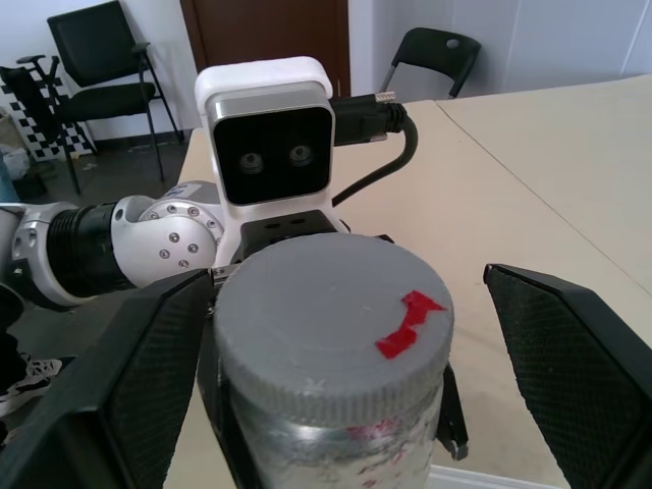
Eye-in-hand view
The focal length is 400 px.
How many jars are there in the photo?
Just one
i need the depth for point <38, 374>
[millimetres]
~1086 millimeters
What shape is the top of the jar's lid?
Round, like a circle
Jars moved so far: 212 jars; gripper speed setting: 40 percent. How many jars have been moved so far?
So far, 212 jars have been moved.
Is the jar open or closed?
The jar is closed.
